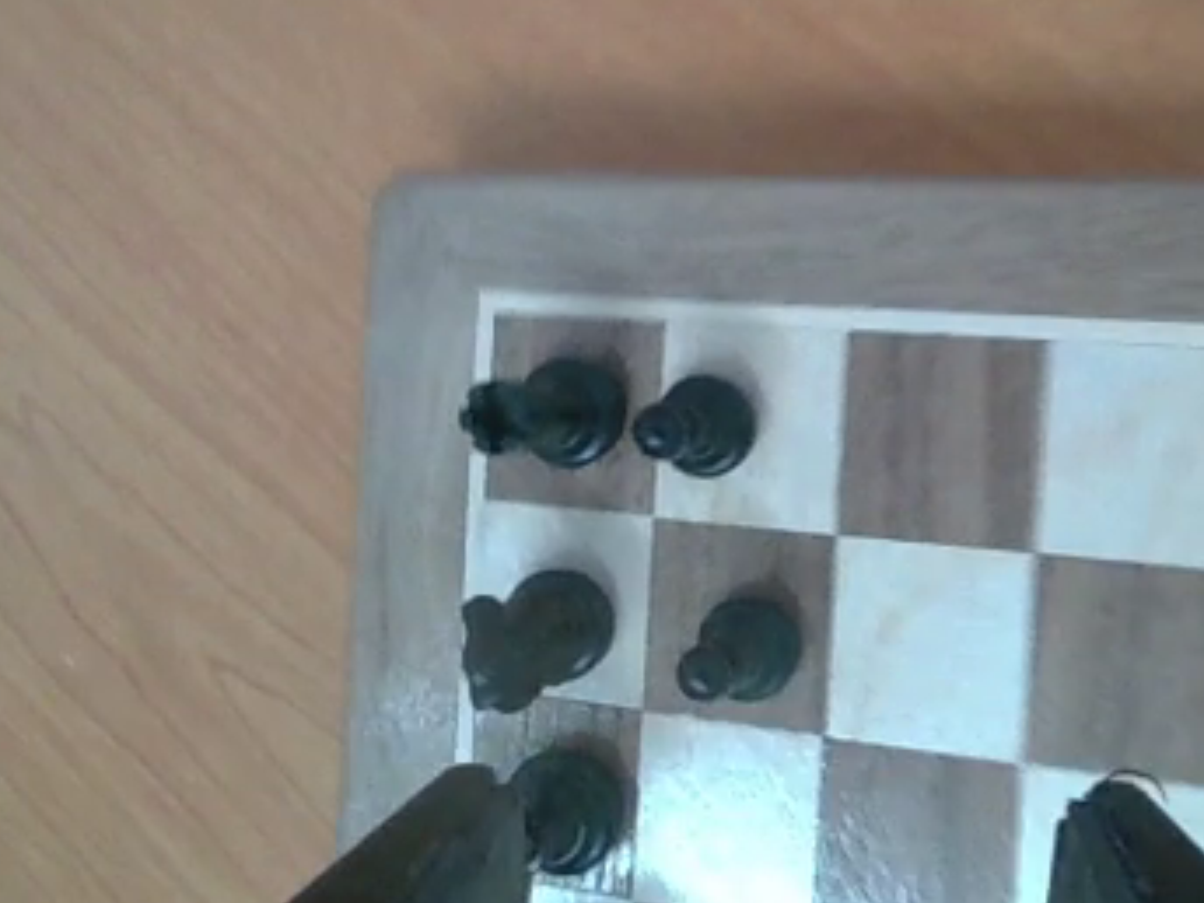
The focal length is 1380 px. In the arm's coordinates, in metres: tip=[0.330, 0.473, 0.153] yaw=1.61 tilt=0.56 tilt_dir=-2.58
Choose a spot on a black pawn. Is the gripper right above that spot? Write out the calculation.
Black pawn: pixel (701, 425)
Where the gripper would land: (1028, 623)
Error right in the image ~ -0.046 m
Error up in the image ~ 0.028 m
Image right, in the arm's axes = (cos(yaw), sin(yaw)) = (cos(1.61), sin(1.61)) = (-0.039, 0.999)
Image up, in the arm's axes = (-sin(yaw), cos(yaw)) = (-0.999, -0.039)
Move = error right * image right + error up * image up = -0.046 * (-0.039, 0.999) + 0.028 * (-0.999, -0.039) = (-0.026, -0.047) m
Goal = tip + move = (0.330, 0.473) + (-0.026, -0.047) = (0.304, 0.426) m
Length of the move = sqrt((-0.026)**2 + (-0.047)**2) = 0.054 m
Lined up (within 0.02 m)? 0.054 >= 0.02, so no
